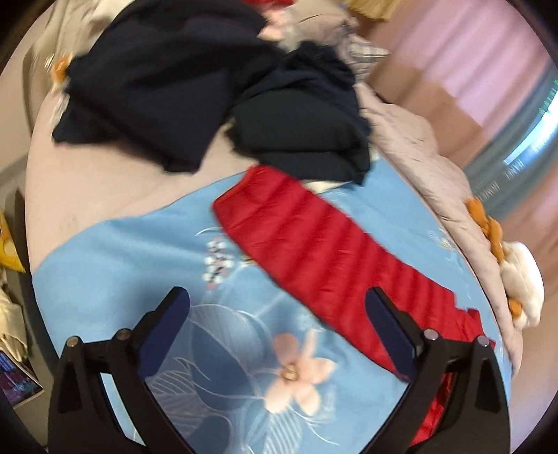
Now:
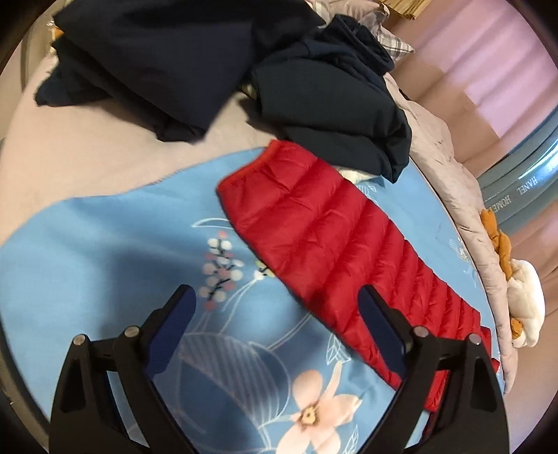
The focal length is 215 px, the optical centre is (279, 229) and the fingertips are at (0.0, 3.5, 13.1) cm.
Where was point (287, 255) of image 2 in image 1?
[264, 249]
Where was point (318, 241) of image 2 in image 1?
[287, 238]
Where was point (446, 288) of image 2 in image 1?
[412, 271]
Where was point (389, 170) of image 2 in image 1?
[355, 176]
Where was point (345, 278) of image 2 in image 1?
[311, 264]
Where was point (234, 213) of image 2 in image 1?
[225, 223]
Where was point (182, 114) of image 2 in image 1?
[179, 152]
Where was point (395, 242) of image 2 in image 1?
[355, 235]
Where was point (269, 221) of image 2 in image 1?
[250, 226]
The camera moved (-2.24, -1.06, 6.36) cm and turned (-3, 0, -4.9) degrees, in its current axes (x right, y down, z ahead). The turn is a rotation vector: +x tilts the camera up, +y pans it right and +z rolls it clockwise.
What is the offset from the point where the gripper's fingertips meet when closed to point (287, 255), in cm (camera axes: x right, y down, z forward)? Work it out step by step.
Match in image 1: (264, 249)
Lens distortion: small
Without the rotation = (264, 249) rotated by (3, 0, 4.9) degrees = (263, 236)
Shift in x = 263 − 287 = -24 px
Pixels from centre = 263 − 279 = -16 px
Depth = (focal length × move right − pixels from centre × move ahead) ÷ shift = (215 × (-2.24) − (-16) × 6.36) ÷ (-24) = (-481.6 − (-101.76)) ÷ (-24) = -379.84 ÷ (-24) = 15.8 cm
Right of the camera = (x − centre x) × depth ÷ focal length = (287 − 279) × 15.8 ÷ 215 = 0.6 cm
Down from the camera = (y − centre y) × depth ÷ focal length = (255 − 229) × 15.8 ÷ 215 = 1.9 cm
From the fingertips = (right, down, depth) − fingertips = (0.6, 1.9, 15.8) − (0.0, 3.5, 13.1) = (0.6, -1.6, 2.7) cm
Between the fingers? no
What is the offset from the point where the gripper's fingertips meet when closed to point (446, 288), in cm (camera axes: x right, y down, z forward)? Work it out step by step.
Match in image 1: (412, 271)
Lens distortion: too large to triangulate
Estimated depth ≈ 20.1 cm
Right of the camera ≈ 21.0 cm
Down from the camera ≈ 7.4 cm
From the fingertips = (right, down, depth) − fingertips = (21.0, 7.4, 20.1) − (0.0, 3.5, 13.1) = (21.0, 3.9, 7.0) cm
Between the fingers? no
